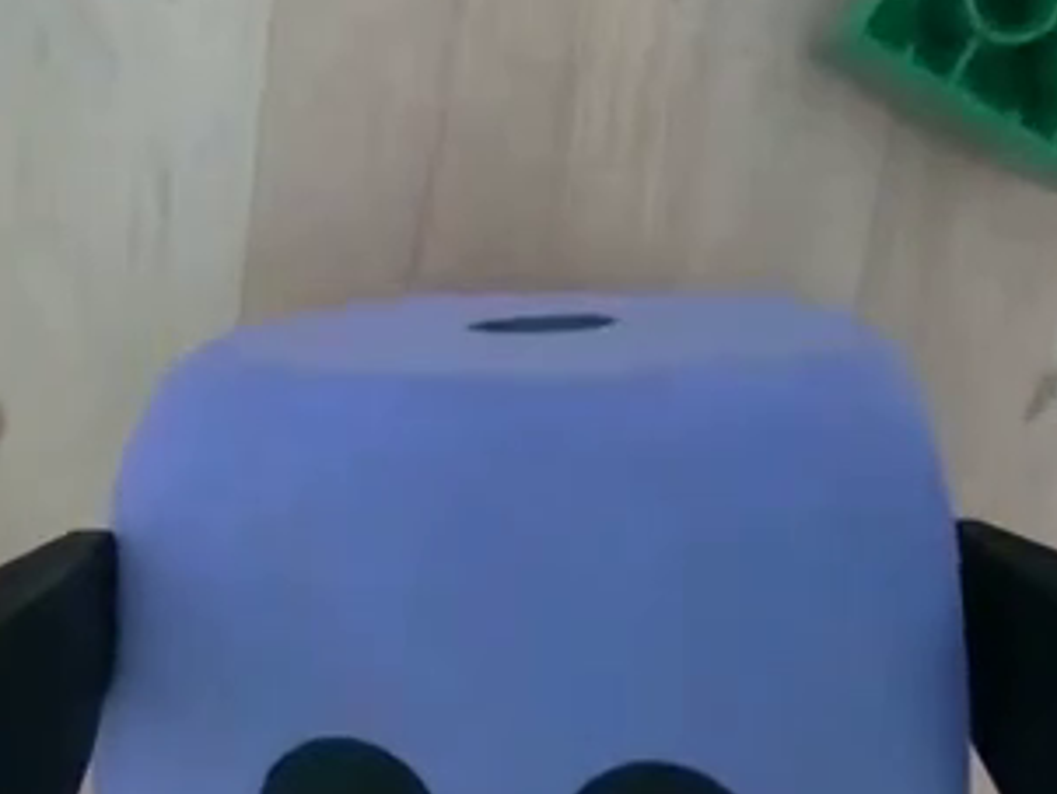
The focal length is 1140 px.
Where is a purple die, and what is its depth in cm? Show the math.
Pixel: (537, 732)
Endpoints: (124, 640), (960, 640)
Size in pixels = 960 − 124 = 836 px
Actual size ≈ 7.2 cm
Depth = focal length × actual size ÷ size in pixels = 1140 × 7.2 ÷ 836 = 9.8 cm
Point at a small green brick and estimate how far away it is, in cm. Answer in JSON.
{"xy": [1051, 19], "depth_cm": 13.7}
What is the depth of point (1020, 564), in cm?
9.3
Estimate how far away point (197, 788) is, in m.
0.098
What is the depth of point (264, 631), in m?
0.096
